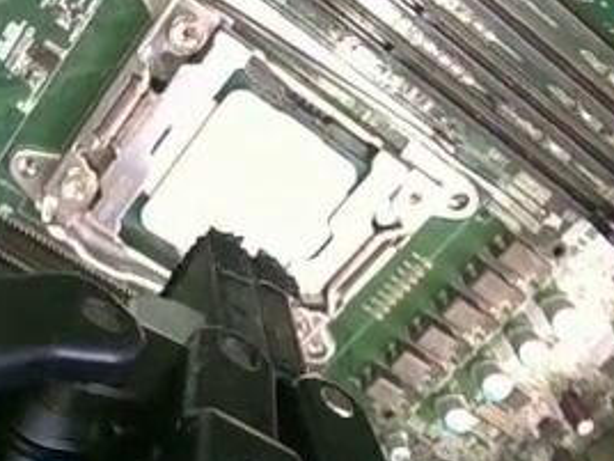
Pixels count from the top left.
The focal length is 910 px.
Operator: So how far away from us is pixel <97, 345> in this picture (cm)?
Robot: The camera is 10.3 centimeters from pixel <97, 345>.
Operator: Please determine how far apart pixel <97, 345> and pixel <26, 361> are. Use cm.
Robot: Around 1.1 centimeters.
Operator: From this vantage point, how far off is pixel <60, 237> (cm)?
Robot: About 22.9 centimeters.
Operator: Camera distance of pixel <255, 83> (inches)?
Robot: Looks like 8.6 inches.
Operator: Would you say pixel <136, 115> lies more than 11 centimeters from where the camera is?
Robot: yes
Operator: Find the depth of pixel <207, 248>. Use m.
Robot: Pixel <207, 248> sits about 0.152 meters away.
